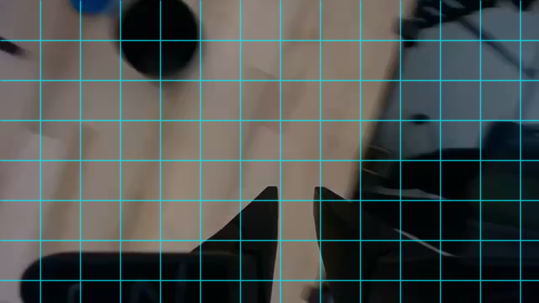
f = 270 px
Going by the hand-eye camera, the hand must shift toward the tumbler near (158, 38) up.
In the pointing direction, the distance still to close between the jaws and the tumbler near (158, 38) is 17.5 cm.
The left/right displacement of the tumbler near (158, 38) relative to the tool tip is 11.5 cm to the left.
